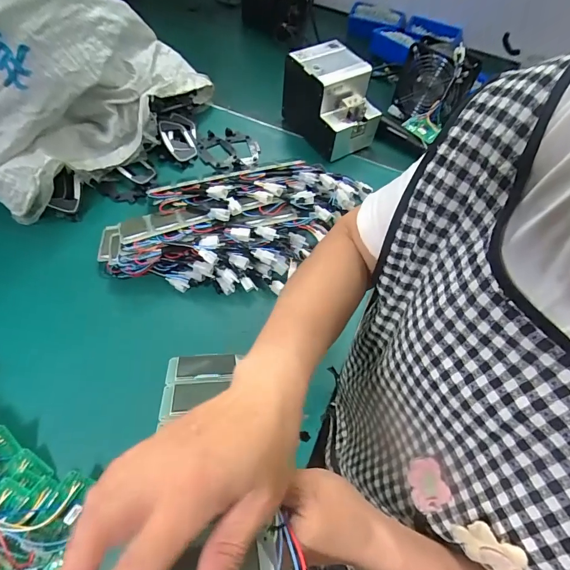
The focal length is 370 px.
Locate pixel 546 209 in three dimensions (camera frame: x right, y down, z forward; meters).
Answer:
(0.145, -0.042, 0.203)

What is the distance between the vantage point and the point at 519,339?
0.668 ft

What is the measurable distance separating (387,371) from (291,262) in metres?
0.325

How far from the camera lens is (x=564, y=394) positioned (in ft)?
0.611

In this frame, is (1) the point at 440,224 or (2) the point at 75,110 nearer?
(1) the point at 440,224

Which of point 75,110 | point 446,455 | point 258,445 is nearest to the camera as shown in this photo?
point 258,445

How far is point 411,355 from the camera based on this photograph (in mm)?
277

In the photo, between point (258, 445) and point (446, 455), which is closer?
point (258, 445)

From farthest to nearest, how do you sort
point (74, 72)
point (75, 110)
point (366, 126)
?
1. point (366, 126)
2. point (75, 110)
3. point (74, 72)

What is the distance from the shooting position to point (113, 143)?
702mm

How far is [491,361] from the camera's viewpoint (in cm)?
22.4

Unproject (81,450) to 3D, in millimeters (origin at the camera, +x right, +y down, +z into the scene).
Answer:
(-269, 219, 486)

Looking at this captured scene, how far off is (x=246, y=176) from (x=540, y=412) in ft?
1.902

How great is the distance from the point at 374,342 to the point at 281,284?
26.1cm

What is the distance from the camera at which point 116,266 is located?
0.593 meters

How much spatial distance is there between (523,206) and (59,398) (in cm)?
57.2

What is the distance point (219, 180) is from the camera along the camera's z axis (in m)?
0.667

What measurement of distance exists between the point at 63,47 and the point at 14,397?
52.0 cm

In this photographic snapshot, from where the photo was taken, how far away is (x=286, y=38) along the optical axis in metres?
1.100

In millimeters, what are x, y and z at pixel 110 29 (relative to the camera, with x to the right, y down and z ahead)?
(-293, -430, 618)

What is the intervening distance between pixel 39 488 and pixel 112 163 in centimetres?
55.2

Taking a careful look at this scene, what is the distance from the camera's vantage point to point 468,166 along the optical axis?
0.249 m

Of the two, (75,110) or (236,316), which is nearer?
(236,316)
